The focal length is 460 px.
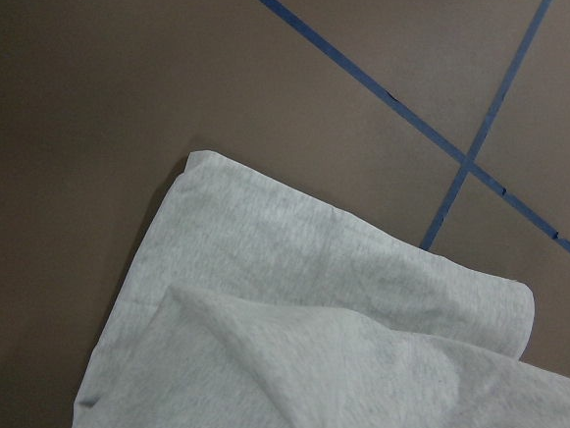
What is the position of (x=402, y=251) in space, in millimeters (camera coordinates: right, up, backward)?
(96, -31, -373)

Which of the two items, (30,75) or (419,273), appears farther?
(419,273)

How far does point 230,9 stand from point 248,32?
0.073 ft

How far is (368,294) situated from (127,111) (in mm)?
233

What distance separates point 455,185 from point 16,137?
0.357 m

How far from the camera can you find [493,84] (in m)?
0.440

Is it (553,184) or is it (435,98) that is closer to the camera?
(435,98)

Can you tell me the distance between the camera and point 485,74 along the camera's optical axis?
43.7 centimetres

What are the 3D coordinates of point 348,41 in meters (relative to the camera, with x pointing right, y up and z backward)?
(0.054, 0.147, -0.393)

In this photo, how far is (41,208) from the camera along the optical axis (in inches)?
12.23

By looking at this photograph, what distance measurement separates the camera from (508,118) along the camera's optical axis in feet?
1.450

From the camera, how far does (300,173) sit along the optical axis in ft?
1.222

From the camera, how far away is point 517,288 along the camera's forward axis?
1.338ft

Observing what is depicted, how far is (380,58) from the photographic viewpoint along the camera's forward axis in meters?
0.401

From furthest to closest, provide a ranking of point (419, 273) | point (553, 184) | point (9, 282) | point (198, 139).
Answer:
point (553, 184), point (419, 273), point (198, 139), point (9, 282)

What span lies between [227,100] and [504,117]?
269 millimetres

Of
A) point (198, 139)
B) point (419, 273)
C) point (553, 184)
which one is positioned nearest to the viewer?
point (198, 139)

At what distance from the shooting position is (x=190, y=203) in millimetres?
329

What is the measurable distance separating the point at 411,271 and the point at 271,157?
0.484 ft

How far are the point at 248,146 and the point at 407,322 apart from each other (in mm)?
195

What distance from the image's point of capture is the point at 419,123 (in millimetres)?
412

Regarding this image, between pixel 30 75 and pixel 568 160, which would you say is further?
pixel 568 160

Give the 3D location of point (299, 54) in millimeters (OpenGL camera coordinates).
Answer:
(12, 131, -378)
